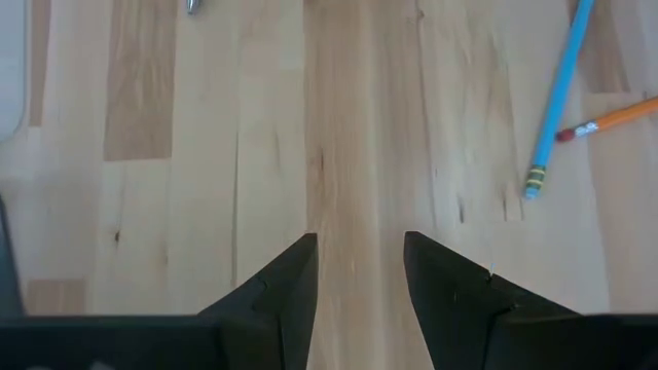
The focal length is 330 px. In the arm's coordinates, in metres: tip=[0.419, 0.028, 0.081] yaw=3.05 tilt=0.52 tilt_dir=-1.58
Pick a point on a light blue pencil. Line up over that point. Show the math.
Light blue pencil: at (556, 98)
Where the gripper would land: (355, 242)
Error right in the picture ≈ 0.125 m
Error up in the picture ≈ 0.089 m
Picture right, in the arm's axes = (cos(yaw), sin(yaw)) = (cos(3.05), sin(3.05)) = (-0.996, 0.091)
Picture up, in the arm's axes = (-sin(yaw), cos(yaw)) = (-0.091, -0.996)
Move = error right × picture right + error up × picture up = 0.125 × (-0.996, 0.091) + 0.089 × (-0.091, -0.996) = (-0.133, -0.077) m
Goal = tip + move = (0.419, 0.028) + (-0.133, -0.077) = (0.286, -0.049) m
Length of the move = √((-0.133)² + (-0.077)²) = 0.154 m
Lined up already (within 0.02 m)? 0.154 ≥ 0.02, so no
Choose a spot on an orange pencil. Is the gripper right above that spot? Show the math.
Orange pencil: at (617, 116)
Where the gripper would land: (355, 242)
Error right in the picture ≈ 0.160 m
Error up in the picture ≈ 0.076 m
Picture right, in the arm's axes = (cos(yaw), sin(yaw)) = (cos(3.05), sin(3.05)) = (-0.996, 0.091)
Picture up, in the arm's axes = (-sin(yaw), cos(yaw)) = (-0.091, -0.996)
Move = error right × picture right + error up × picture up = 0.160 × (-0.996, 0.091) + 0.076 × (-0.091, -0.996) = (-0.166, -0.061) m
Goal = tip + move = (0.419, 0.028) + (-0.166, -0.061) = (0.253, -0.033) m
Length of the move = √((-0.166)² + (-0.061)²) = 0.177 m
Lined up (within 0.02 m)? 0.177 ≥ 0.02, so no
